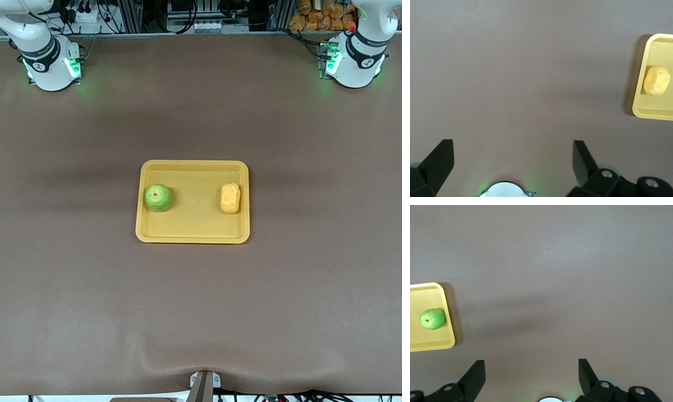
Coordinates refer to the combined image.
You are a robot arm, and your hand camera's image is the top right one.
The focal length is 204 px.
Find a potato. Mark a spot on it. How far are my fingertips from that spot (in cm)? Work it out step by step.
Where the fingertips would meet: at (513, 153), depth ≈ 16.4 cm
Potato: at (657, 80), depth ≈ 59.6 cm
Forward = object depth - fingertip depth = 59.6 - 16.4 = 43.2 cm
Right of the fingertips ≈ 39.7 cm
Down from the fingertips ≈ -5.3 cm
Total distance = √(forward² + right² + down²) = √(43.2² + 39.7² + (-5.3)²) = 58.9 cm
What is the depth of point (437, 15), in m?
0.61
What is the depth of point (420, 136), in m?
0.71
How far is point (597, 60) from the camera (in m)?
0.63
